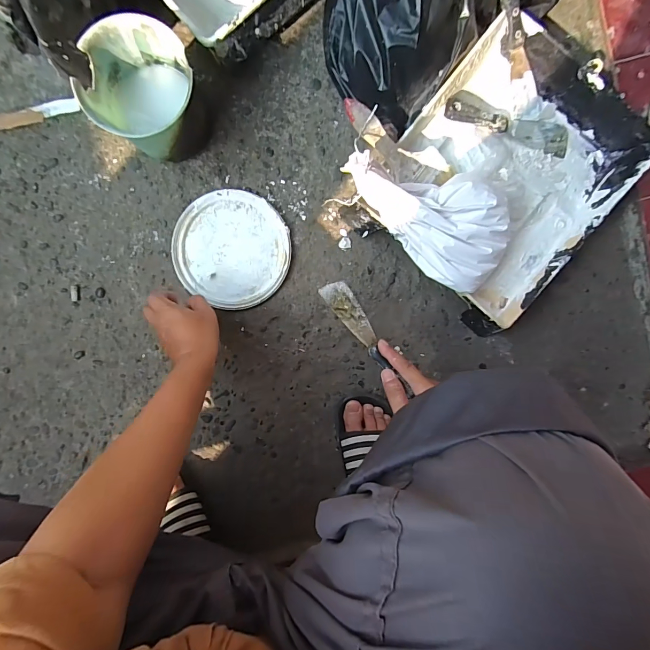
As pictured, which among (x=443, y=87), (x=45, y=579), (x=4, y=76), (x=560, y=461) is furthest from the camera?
(x=4, y=76)

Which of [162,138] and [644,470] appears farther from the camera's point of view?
[644,470]

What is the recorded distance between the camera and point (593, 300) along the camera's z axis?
600mm

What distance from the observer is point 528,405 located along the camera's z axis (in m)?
0.191

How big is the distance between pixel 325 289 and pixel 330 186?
18.4cm

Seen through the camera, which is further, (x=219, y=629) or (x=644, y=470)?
(x=644, y=470)

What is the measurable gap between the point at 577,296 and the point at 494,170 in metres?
0.252

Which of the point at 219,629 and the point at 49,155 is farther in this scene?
the point at 49,155

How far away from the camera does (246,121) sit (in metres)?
0.571

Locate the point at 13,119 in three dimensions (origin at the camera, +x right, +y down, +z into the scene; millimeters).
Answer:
(-481, -317, 562)

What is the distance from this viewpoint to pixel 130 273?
22.85 inches

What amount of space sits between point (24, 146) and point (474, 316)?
0.741 metres

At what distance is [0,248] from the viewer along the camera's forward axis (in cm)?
57.3

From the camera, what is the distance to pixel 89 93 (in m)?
0.466

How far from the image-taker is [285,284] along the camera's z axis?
0.582 m

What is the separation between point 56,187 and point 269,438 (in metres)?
0.519

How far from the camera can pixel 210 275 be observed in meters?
0.576

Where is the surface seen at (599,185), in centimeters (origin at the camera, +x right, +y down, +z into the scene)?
(42.8, -21.7, 56.9)

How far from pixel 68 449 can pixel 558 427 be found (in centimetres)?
69.7

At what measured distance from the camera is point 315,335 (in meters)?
0.588

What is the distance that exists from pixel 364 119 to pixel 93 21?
1.139ft

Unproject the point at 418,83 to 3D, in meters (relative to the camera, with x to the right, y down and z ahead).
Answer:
(0.129, -0.334, 0.503)

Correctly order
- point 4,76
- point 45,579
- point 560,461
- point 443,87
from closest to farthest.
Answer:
point 560,461 → point 45,579 → point 443,87 → point 4,76
